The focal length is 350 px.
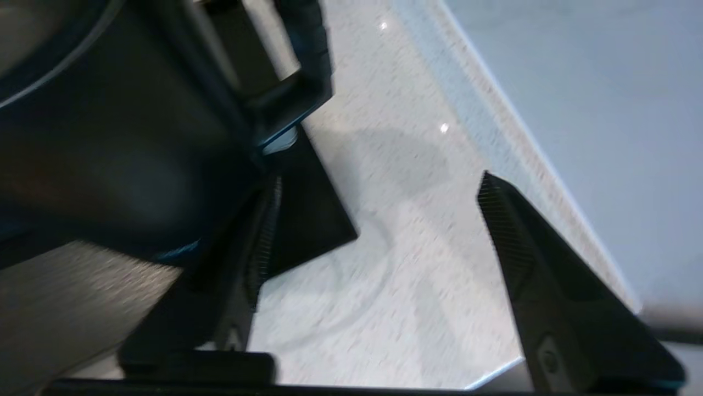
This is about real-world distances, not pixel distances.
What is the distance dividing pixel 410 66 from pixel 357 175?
10.9 cm

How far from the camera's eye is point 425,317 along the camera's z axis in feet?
0.848

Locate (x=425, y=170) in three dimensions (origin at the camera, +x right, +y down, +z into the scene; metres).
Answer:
(0.058, -0.024, 0.285)

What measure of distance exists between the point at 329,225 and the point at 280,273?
48mm

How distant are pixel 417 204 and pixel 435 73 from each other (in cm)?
11.4

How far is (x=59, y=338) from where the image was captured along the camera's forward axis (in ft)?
0.752

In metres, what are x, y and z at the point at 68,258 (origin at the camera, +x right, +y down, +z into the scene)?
(-0.195, 0.039, 0.240)

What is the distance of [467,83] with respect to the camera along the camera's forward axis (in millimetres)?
273

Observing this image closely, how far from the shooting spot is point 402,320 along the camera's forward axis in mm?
256

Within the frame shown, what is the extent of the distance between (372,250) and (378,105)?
0.119 metres

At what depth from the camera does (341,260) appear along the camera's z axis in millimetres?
261

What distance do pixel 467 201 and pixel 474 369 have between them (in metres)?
0.124

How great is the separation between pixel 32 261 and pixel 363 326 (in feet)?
0.749

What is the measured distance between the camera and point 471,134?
28.9 cm

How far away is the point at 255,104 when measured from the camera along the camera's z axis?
8.52 inches

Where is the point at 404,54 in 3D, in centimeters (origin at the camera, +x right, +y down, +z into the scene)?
(4.4, -12.7, 30.7)

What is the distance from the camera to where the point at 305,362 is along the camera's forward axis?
0.244m

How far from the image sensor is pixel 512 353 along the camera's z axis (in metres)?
0.259
